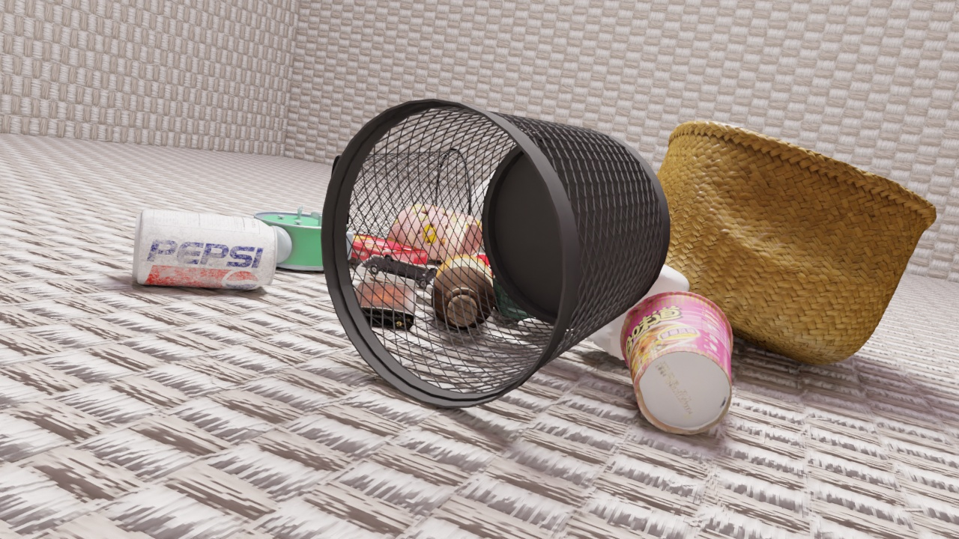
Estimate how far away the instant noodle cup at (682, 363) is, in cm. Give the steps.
Endpoints: (676, 292), (676, 434)
True size ≈ 11.7 cm
Apparent size = 434 − 292 = 142 px
Focal length ≈ 690 px
Depth = focal length × true size / apparent size = 690 × 11.7 / 142 = 56.9 cm
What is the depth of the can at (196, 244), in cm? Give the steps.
Endpoints: (134, 244), (277, 253)
True size ≈ 15.2 cm
Apparent size = √((277 − 134)² + (253 − 244)²) = 143 px
Depth = focal length × true size / apparent size = 690 × 15.2 / 143 = 73.3 cm
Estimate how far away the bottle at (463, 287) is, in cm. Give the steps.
Endpoints: (463, 254), (463, 329)
True size ≈ 8.1 cm
Apparent size = 329 − 254 = 75 px
Depth = focal length × true size / apparent size = 690 × 8.1 / 75 = 74.5 cm
